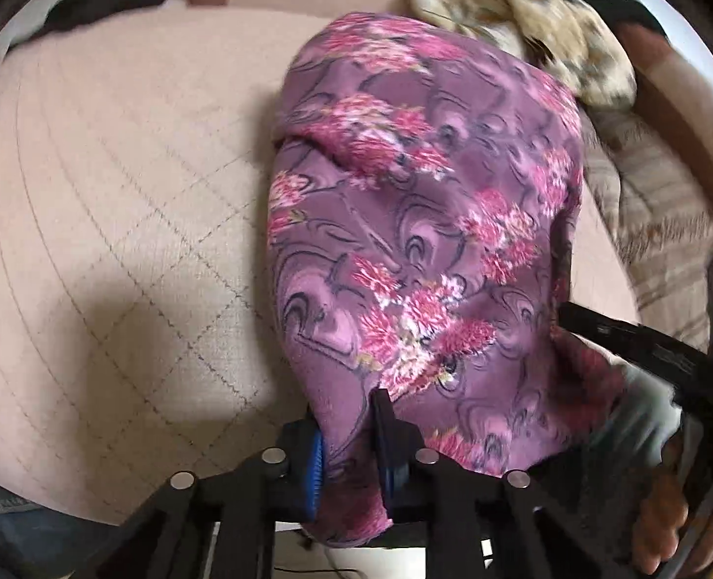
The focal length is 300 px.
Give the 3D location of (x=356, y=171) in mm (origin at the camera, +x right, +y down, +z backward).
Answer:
(1, -64, -154)

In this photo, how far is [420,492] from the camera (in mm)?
64

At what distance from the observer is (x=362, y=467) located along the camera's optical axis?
9.9 cm

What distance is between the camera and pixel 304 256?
12.6 centimetres

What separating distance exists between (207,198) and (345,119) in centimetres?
8.6

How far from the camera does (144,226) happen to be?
0.126m

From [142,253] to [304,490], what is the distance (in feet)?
0.434

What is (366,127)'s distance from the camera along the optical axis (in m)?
0.148

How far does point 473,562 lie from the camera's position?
36 mm

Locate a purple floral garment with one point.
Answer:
(418, 216)

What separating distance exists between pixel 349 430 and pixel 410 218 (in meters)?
0.108

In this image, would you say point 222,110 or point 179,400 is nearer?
point 179,400

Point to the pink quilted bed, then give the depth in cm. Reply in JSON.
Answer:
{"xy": [109, 216], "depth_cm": 11.9}

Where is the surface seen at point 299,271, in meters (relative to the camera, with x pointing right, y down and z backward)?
(-0.023, -0.008, -0.122)

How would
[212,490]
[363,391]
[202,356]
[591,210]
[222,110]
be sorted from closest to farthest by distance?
[212,490] < [363,391] < [202,356] < [222,110] < [591,210]

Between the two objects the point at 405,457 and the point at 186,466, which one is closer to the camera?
the point at 405,457

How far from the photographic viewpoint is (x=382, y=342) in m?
0.129

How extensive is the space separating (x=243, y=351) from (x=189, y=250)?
58 mm

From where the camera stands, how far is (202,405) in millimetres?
128
